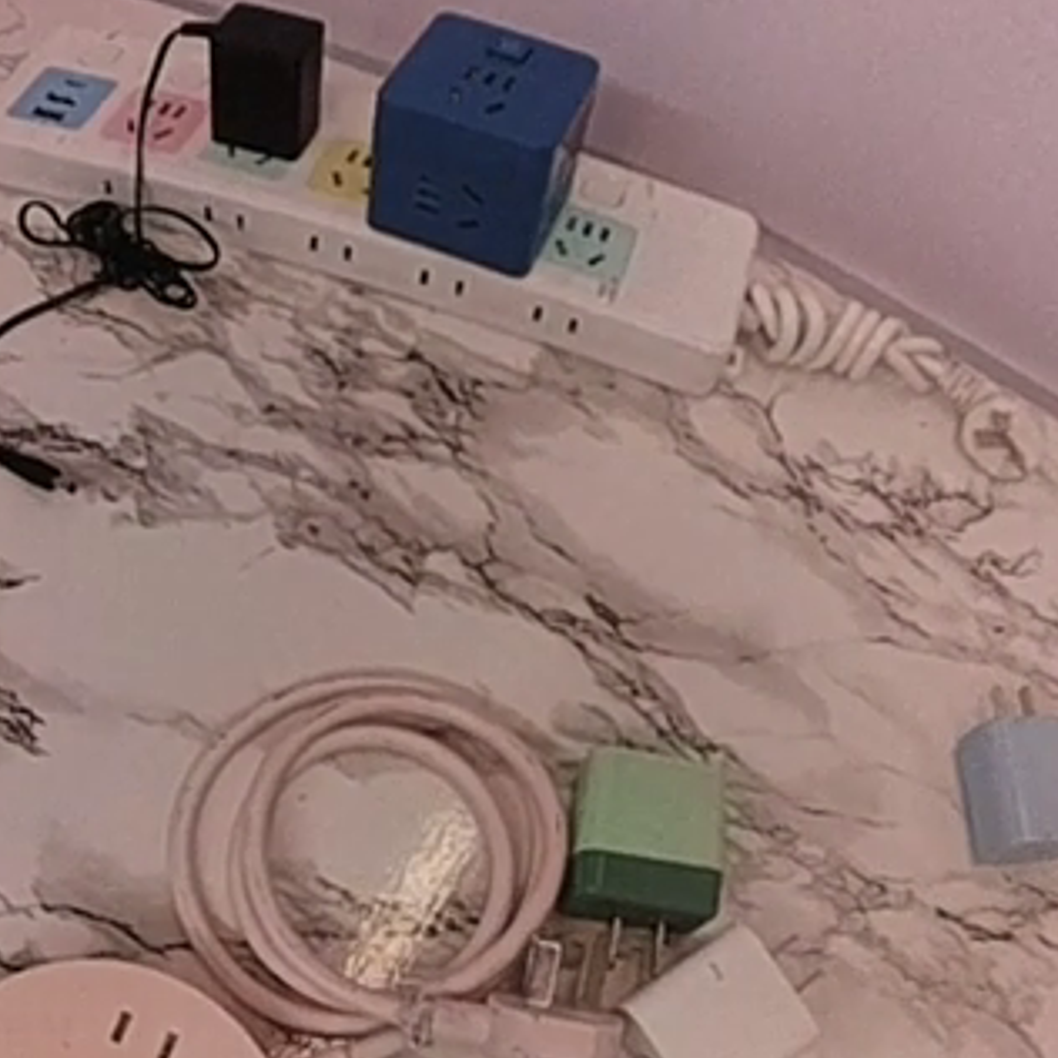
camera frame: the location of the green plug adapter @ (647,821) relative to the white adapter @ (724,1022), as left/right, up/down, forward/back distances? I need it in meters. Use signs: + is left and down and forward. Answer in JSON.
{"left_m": 0.018, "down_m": -0.052, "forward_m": 0.021}
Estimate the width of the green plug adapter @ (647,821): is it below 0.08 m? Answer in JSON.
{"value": true}
